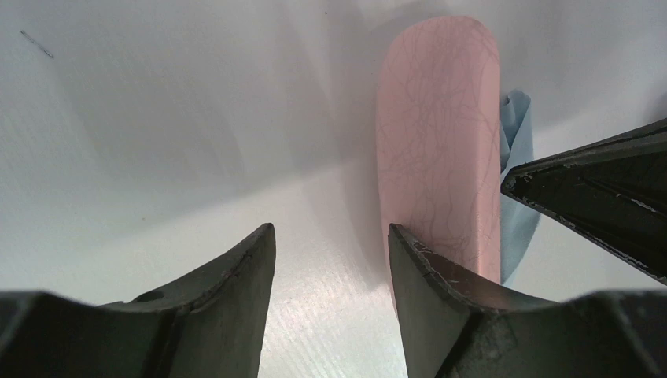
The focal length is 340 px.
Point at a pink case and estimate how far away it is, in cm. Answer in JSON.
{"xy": [438, 90], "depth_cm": 12.5}
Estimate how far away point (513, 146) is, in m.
0.206
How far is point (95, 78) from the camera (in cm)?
14.0
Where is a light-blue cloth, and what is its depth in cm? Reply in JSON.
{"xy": [520, 218], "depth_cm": 21.8}
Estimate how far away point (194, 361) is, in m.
0.063
